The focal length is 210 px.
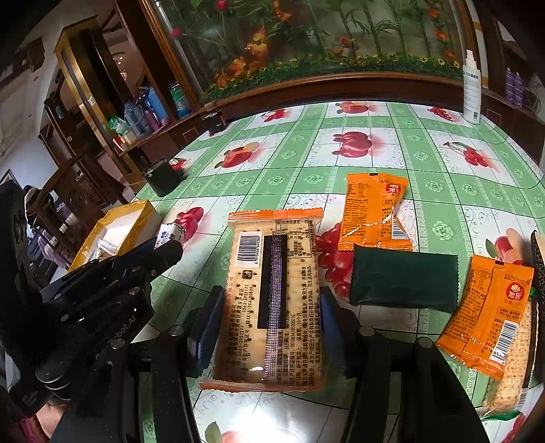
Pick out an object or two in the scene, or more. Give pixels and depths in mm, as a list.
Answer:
- cracker pack (273, 300): 109 mm

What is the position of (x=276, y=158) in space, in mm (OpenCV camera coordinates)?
(11, -122, 317)

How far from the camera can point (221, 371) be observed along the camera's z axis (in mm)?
86

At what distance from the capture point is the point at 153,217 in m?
0.288

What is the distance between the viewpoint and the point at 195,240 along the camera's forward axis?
248 mm

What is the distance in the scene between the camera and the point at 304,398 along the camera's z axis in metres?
0.106

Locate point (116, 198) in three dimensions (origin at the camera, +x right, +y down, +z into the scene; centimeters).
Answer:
(-263.6, -62.4, 286.3)

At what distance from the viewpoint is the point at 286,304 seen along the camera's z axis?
107 millimetres

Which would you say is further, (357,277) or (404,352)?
(357,277)

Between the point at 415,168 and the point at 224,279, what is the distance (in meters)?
0.261

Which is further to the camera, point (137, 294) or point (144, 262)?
point (144, 262)

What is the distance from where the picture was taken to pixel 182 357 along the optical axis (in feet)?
0.215

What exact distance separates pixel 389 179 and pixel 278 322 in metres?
0.170

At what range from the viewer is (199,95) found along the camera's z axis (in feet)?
3.835

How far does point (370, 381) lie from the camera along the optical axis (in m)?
0.047

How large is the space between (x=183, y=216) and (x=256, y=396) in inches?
10.10

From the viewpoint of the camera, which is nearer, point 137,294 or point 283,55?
point 137,294

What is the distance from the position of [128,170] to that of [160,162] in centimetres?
205.9
